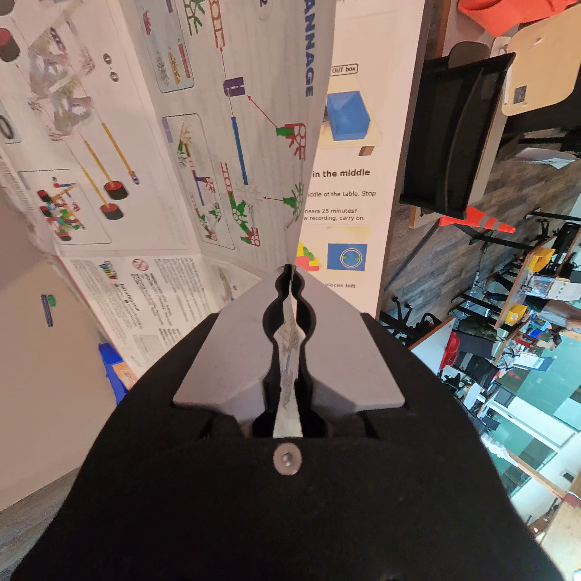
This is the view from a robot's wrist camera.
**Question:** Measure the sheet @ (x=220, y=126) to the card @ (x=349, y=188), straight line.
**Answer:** Straight line: 9.2 centimetres.

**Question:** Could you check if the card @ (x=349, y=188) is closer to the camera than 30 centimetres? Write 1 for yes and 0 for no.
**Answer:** 1

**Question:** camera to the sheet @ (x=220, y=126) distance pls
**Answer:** Roughly 13.8 centimetres.

